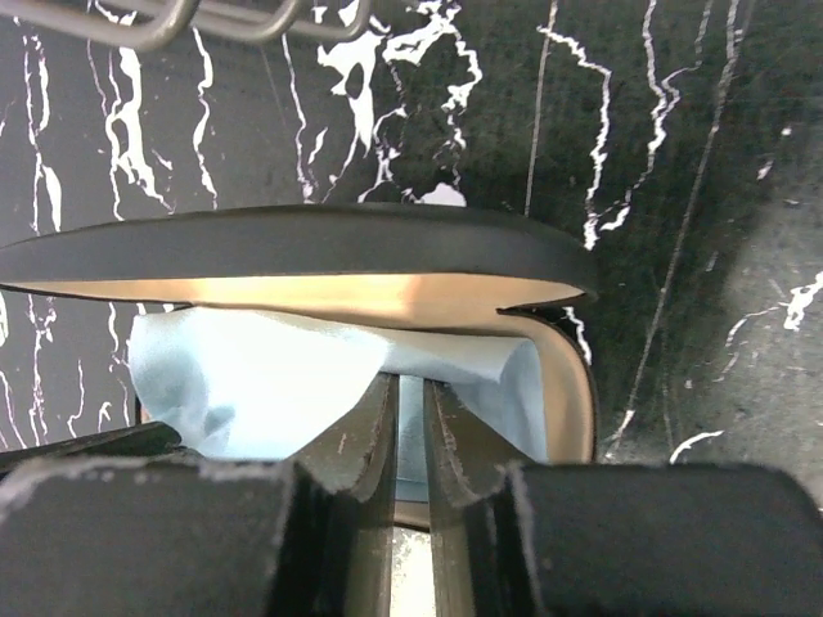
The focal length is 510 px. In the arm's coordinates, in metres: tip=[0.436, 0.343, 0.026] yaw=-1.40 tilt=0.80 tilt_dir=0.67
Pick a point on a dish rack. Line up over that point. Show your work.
Dish rack: at (115, 28)
Going straight down, the gripper lands at: (410, 379)
Offset right in the picture ≈ -0.011 m
Offset up in the picture ≈ 0.076 m
Picture right, in the arm's axes = (cos(yaw), sin(yaw)) = (cos(-1.40), sin(-1.40)) = (0.170, -0.985)
Picture up, in the arm's axes = (-sin(yaw), cos(yaw)) = (0.985, 0.170)
Move = offset right · picture right + offset up · picture up = -0.011 · (0.170, -0.985) + 0.076 · (0.985, 0.170) = (0.073, 0.024) m
Target = tip + move = (0.436, 0.343) + (0.073, 0.024) = (0.509, 0.367) m
Length of the move = √(0.073² + 0.024²) = 0.077 m
Lined up before the move (within 0.02 m)? 0.077 ≥ 0.02, so no
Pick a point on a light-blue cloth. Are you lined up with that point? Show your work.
Light-blue cloth: at (257, 374)
Going straight down, the gripper lands at: (410, 379)
Offset right in the picture ≈ -0.050 m
Offset up in the picture ≈ -0.003 m
Picture right, in the arm's axes = (cos(yaw), sin(yaw)) = (cos(-1.40), sin(-1.40)) = (0.170, -0.985)
Picture up, in the arm's axes = (-sin(yaw), cos(yaw)) = (0.985, 0.170)
Move = offset right · picture right + offset up · picture up = -0.050 · (0.170, -0.985) + (-0.003) · (0.985, 0.170) = (-0.011, 0.049) m
Target = tip + move = (0.436, 0.343) + (-0.011, 0.049) = (0.425, 0.392) m
Length of the move = √((-0.011)² + 0.049²) = 0.050 m
Lined up (within 0.02 m)? 0.050 ≥ 0.02, so no
